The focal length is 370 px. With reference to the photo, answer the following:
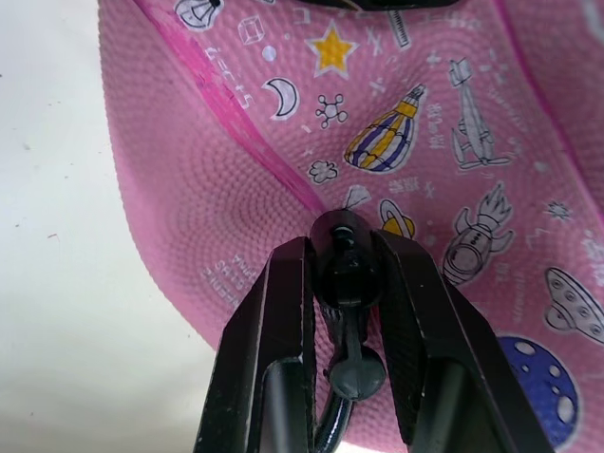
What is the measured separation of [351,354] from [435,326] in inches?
1.01

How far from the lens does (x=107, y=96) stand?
87 millimetres

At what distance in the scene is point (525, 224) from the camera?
8.7cm

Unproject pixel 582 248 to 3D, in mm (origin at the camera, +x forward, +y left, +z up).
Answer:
(80, -62, -5)

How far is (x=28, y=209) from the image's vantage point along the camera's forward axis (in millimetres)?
130

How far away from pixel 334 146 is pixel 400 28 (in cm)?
3.0

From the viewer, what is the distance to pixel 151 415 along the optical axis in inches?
5.61

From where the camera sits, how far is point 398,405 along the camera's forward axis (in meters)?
0.077

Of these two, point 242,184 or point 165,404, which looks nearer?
point 242,184

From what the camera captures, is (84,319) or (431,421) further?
(84,319)

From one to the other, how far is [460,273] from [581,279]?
26 mm

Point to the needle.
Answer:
(345, 269)

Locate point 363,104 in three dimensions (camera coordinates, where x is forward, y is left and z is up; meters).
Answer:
(0.089, -0.015, 0.030)

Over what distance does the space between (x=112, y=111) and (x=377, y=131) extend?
0.065 metres

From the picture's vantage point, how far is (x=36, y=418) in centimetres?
13.1

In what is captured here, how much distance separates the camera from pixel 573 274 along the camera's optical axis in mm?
82

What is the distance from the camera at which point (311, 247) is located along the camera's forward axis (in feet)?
0.295

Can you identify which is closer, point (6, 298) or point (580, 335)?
point (580, 335)
